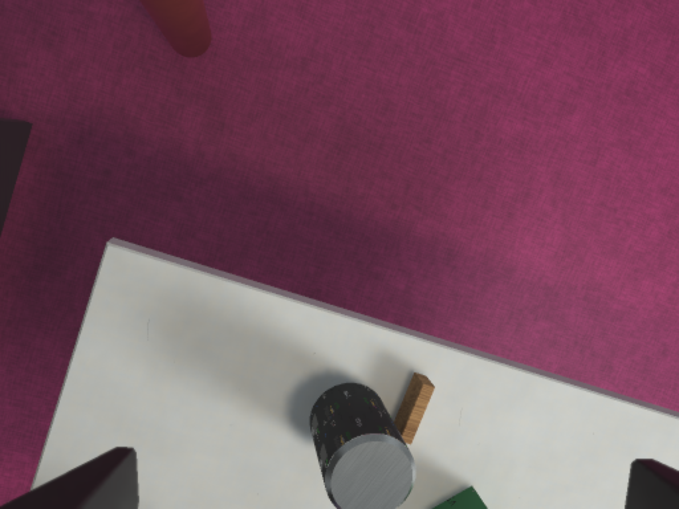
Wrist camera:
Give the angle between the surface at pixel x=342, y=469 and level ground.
approximately 1 degree

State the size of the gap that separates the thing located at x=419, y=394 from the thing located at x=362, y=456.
approximately 1.0 cm

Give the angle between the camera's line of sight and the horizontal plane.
approximately 76 degrees

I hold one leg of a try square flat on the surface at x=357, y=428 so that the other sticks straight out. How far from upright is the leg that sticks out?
approximately 90 degrees

